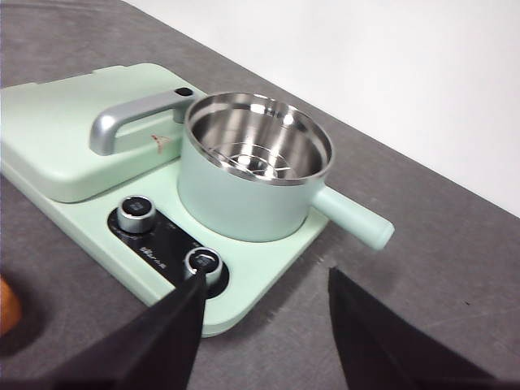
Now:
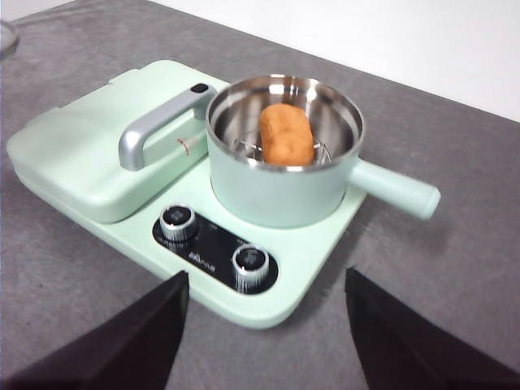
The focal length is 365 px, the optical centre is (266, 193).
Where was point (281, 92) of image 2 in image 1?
[261, 112]
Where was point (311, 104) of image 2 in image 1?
[287, 129]
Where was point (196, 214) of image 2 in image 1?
[156, 210]
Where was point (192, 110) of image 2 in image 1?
[172, 111]
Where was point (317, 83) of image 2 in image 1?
[295, 110]
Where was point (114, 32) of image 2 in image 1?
[107, 33]
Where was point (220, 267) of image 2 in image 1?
[171, 267]
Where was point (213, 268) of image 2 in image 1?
[163, 266]
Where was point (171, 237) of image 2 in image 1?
[126, 228]
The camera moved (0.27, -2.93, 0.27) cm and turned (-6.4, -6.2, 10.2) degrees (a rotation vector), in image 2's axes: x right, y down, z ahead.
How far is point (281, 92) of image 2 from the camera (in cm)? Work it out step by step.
Match in image 1: (261, 112)
Lens distortion: small
Without the rotation = (261, 112) rotated by (6.4, 6.2, -10.2) degrees = (282, 67)
Parallax in y = 67 - 92 = -25 px
Pixels from centre = 67 - 193 = -126 px
Depth = (focal length × move down - pixels from centre × move ahead) / parallax = (365 × (-2.93) - (-126) × 0.27) / (-25) = (-1069.45 - (-34.02)) / (-25) = -1035.43 / (-25) = 41.4 cm
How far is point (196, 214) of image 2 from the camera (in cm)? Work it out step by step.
Match in image 1: (156, 210)
Lens distortion: small
Without the rotation = (156, 210) rotated by (6.4, 6.2, -10.2) degrees = (199, 185)
Parallax in y = 185 - 214 = -29 px
Pixels from centre = 185 - 193 = -8 px
Depth = (focal length × move down - pixels from centre × move ahead) / parallax = (365 × (-2.93) - (-8) × 0.27) / (-29) = (-1069.45 - (-2.16)) / (-29) = -1067.29 / (-29) = 36.8 cm
